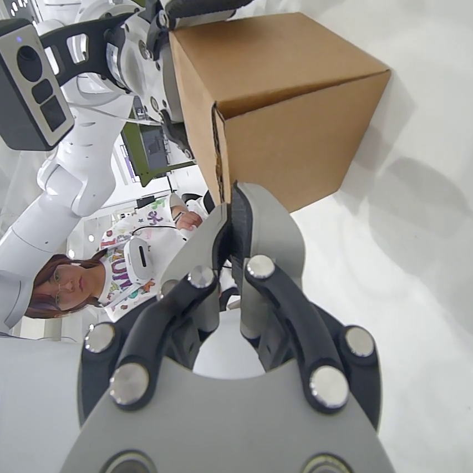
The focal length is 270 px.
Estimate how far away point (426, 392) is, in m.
0.14
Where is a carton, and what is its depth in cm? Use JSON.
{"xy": [281, 103], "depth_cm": 10.2}
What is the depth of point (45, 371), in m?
0.35
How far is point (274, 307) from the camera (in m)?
0.07
